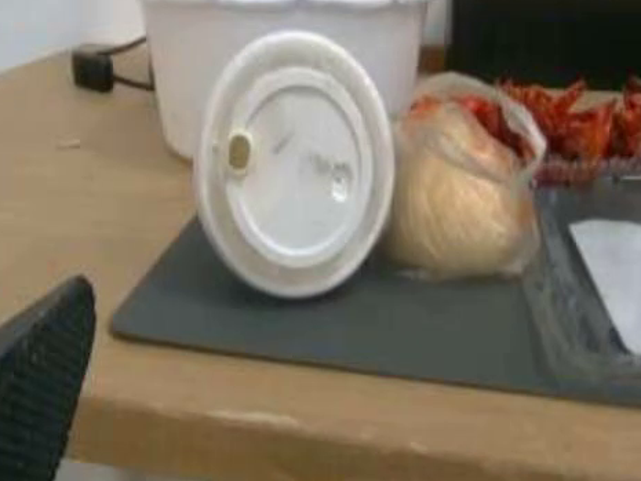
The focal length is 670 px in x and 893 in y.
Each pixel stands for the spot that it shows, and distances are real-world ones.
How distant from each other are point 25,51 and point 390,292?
778 mm

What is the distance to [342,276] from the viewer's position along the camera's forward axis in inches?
11.74

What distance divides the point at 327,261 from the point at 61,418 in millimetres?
199

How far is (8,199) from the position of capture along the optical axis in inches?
16.39

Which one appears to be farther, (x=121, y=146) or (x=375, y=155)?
(x=121, y=146)

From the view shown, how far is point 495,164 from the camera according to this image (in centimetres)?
32.5

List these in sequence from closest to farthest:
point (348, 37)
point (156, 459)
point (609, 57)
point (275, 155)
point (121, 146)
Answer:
1. point (156, 459)
2. point (275, 155)
3. point (348, 37)
4. point (121, 146)
5. point (609, 57)

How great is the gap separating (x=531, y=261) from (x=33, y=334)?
27.7 cm

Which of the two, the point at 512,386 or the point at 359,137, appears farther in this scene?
the point at 359,137

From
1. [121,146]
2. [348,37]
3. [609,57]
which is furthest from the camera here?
[609,57]

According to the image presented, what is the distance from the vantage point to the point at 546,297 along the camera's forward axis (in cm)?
30.1

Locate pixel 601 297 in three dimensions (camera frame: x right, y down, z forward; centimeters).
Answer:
(12.8, 1.9, 30.9)

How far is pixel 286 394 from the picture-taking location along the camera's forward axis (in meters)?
0.252

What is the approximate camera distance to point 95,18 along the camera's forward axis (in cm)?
89.5

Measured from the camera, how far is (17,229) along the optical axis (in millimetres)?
380

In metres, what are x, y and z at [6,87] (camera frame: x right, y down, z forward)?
(-0.310, -0.113, 0.657)

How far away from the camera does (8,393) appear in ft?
0.285

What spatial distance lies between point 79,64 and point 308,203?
45.7 centimetres

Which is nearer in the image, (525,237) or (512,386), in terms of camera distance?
(512,386)

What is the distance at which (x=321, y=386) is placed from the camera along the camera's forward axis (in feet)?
0.846

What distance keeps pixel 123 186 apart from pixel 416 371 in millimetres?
249

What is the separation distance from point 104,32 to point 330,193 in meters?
0.701

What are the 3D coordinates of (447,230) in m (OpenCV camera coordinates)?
(0.059, -0.003, 0.316)
